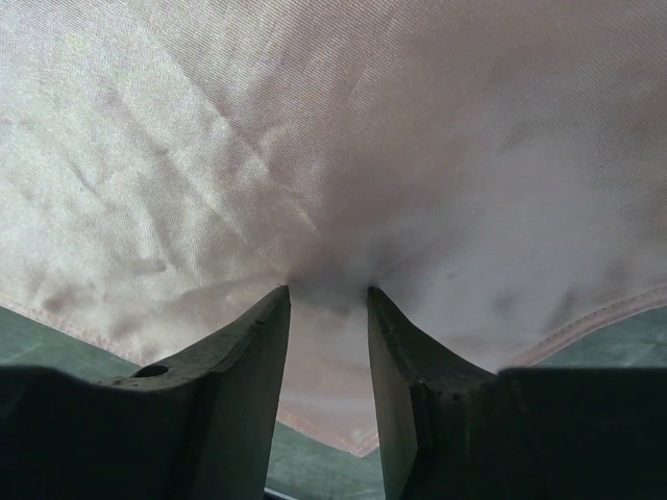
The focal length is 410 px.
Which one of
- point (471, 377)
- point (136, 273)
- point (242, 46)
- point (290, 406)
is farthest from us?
point (290, 406)

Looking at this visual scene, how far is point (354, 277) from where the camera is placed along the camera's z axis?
0.482 feet

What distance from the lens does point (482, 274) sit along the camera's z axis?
136 mm

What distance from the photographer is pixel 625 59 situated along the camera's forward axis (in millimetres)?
88

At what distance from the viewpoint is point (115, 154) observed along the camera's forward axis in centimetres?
12.6

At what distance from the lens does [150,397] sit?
0.152ft

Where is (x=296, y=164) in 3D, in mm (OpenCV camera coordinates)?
(-13, -24, 118)

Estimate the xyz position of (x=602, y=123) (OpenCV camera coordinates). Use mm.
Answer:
(63, -30, 98)

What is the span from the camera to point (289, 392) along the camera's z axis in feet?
0.68

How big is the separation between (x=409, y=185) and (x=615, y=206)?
0.187 feet

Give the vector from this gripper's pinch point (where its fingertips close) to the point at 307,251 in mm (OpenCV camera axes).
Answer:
(-6, -17, -8)

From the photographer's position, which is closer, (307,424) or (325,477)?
(307,424)

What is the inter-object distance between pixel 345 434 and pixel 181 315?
0.12 m

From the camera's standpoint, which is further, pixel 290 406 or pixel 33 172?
pixel 290 406

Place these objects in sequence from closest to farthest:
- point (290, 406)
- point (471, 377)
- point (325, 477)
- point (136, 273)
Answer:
point (471, 377) → point (136, 273) → point (290, 406) → point (325, 477)

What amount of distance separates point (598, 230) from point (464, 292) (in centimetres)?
4.5

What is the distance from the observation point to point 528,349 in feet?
0.52

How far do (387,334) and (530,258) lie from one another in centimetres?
5.9

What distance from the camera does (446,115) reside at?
0.336 feet

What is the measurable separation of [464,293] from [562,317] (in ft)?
0.12

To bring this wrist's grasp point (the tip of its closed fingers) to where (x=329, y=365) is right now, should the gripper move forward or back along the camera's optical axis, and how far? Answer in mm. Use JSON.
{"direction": "forward", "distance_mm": 38}

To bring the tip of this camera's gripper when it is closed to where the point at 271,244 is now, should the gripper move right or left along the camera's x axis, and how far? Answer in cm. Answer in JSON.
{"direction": "left", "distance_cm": 1.9}

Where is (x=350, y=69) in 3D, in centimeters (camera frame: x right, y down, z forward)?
(0.2, -4.3, 9.8)

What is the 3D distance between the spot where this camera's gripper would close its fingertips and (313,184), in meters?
0.05

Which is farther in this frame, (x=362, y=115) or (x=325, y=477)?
(x=325, y=477)

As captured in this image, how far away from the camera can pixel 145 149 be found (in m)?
0.12
